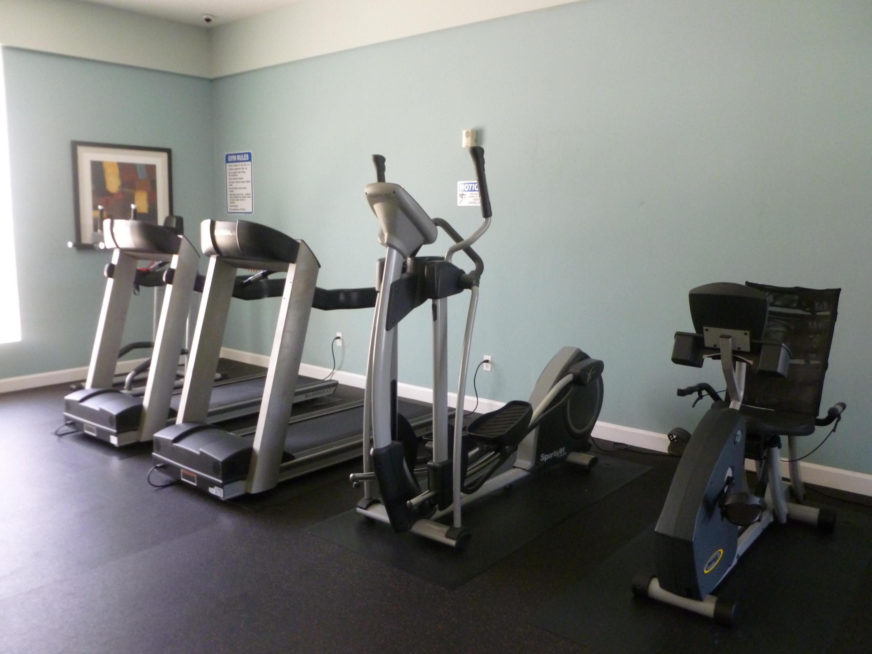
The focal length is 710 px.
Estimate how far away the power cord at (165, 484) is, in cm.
387.3
